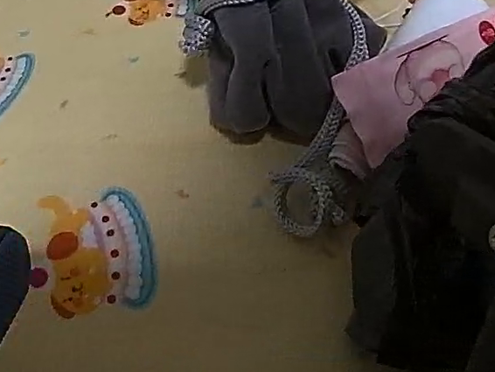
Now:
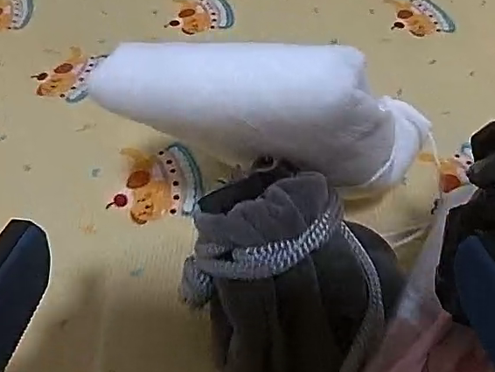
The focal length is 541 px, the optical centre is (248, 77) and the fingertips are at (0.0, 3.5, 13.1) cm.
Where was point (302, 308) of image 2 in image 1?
[295, 43]
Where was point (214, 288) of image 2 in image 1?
[214, 26]
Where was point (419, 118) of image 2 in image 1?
out of view
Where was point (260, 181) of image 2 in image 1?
out of view
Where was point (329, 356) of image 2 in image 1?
[321, 88]
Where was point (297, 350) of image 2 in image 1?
[292, 83]
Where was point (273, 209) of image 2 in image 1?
out of view
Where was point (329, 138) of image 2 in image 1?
out of view
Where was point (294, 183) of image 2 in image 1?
out of view
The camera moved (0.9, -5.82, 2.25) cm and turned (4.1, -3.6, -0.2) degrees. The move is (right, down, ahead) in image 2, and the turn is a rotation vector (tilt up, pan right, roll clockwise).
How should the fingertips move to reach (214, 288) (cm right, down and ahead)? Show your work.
Match in image 1: (214, 26)
Lens distortion: noticeable, but triangulation still works here
With the camera's turn undone = (214, 26) rotated by (-4.1, 3.6, 0.2) degrees = (248, 65)
Disparity in y = 65 - 288 = -223 px
Pixels from centre = 65 - 77 = -12 px
Depth = (focal length × move down - pixels from centre × move ahead) / disparity = (541 × (-5.82) - (-12) × 2.25) / (-223) = (-3148.62 - (-27)) / (-223) = -3121.62 / (-223) = 14.0 cm
Right of the camera ≈ -0.9 cm
Down from the camera ≈ 5.8 cm
From the fingertips = (right, down, depth) - fingertips = (-0.9, 5.8, 14.0) - (0.0, 3.5, 13.1) = (-0.9, 2.3, 0.9) cm
If I closed now, would that point be between the fingertips? no
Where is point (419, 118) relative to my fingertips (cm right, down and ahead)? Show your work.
Match in image 1: out of view, so can't triangulate
Depth ≈ 16.7 cm
Right of the camera ≈ 5.5 cm
Down from the camera ≈ 1.3 cm
From the fingertips = (right, down, depth) - fingertips = (5.5, 1.3, 16.7) - (0.0, 3.5, 13.1) = (5.5, -2.2, 3.6) cm
If I closed now, would that point be between the fingertips? no
